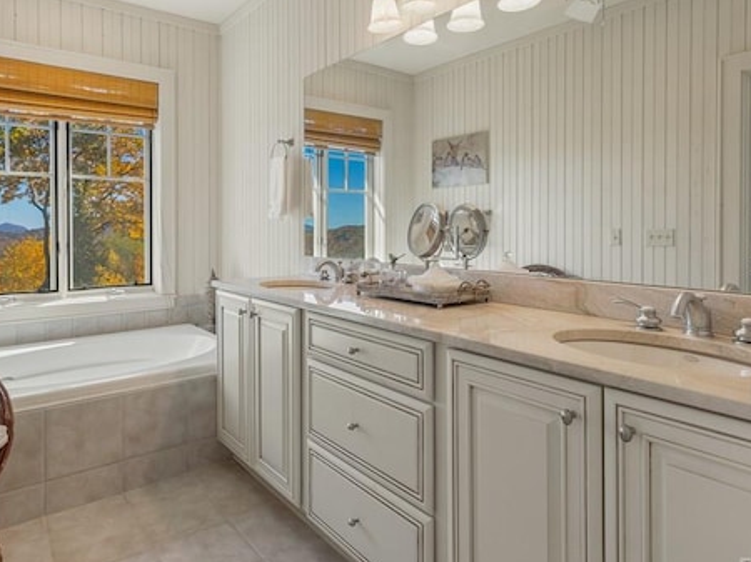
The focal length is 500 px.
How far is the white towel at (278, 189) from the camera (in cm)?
278.3
